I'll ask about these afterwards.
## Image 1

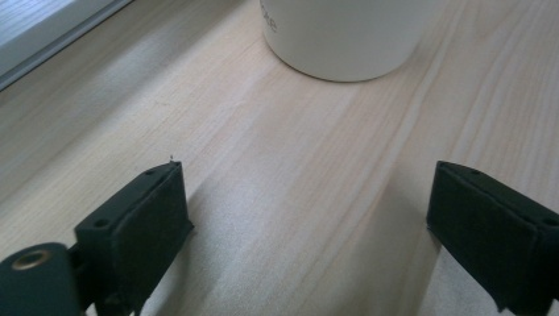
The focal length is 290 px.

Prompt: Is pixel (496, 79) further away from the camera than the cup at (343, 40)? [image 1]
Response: yes

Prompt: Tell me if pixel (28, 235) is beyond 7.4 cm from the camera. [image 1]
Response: yes

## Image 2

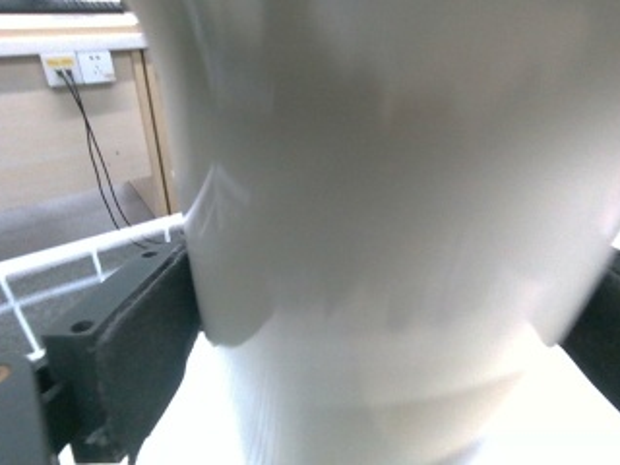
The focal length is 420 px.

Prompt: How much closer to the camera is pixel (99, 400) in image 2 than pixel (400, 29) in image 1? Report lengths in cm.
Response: 5 cm

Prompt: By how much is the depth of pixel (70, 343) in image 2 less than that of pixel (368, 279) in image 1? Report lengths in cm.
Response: 3 cm

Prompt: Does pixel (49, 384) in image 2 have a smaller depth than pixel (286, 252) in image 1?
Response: yes

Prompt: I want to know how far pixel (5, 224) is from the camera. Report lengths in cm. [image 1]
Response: 11 cm

